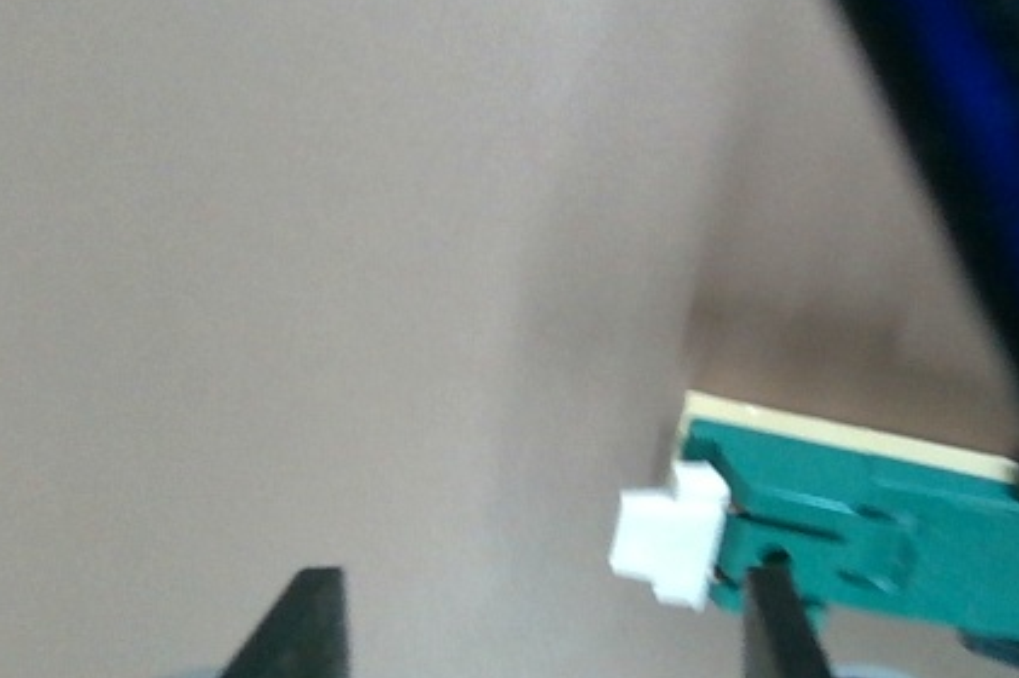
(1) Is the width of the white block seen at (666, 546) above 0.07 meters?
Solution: no
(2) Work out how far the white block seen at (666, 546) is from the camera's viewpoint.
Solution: 0.256 meters
